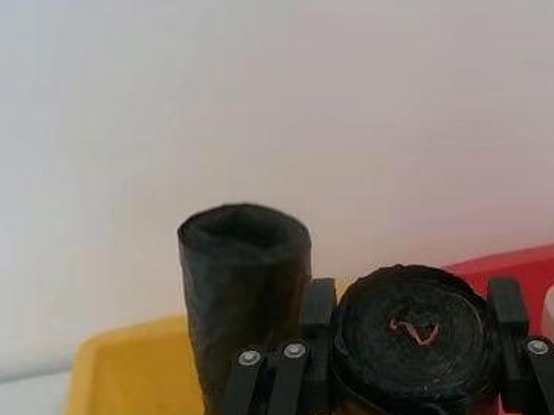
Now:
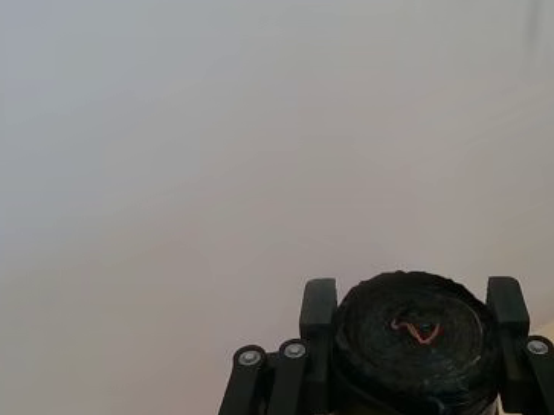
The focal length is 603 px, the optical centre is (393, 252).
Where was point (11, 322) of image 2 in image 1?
[305, 38]
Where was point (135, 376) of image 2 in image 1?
[397, 129]
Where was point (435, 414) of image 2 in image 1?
moved
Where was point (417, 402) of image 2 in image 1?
moved
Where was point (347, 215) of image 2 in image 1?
out of view
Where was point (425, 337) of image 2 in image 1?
moved
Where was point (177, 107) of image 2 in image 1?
out of view
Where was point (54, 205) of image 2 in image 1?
out of view
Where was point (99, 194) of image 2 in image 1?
out of view
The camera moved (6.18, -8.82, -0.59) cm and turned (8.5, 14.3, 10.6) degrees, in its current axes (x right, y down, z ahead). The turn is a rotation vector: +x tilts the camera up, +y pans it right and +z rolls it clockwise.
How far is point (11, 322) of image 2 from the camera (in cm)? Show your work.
Match in image 1: (305, 38)
Lens distortion: small
Corrected for the turn = (305, 38) rotated by (-8.5, -14.3, -10.6) degrees = (117, 156)
Parallax in y = 156 - 322 = -166 px
Pixels from centre = 156 - 252 = -96 px
Depth = (focal length * move down - pixels from centre * move ahead) / parallax = (603 * (-8.82) - (-96) * (-0.59)) / (-166) = (-5318.46 - 56.64) / (-166) = -5375.1 / (-166) = 32.4 cm
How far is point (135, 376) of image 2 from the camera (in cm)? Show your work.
Match in image 1: (397, 129)
Lens distortion: small
Corrected for the turn = (397, 129) rotated by (-8.5, -14.3, -10.6) degrees = (230, 233)
Parallax in y = 233 - 376 = -143 px
Pixels from centre = 233 - 252 = -19 px
Depth = (focal length * move down - pixels from centre * move ahead) / parallax = (603 * (-8.82) - (-19) * (-0.59)) / (-143) = (-5318.46 - 11.21) / (-143) = -5329.67 / (-143) = 37.3 cm
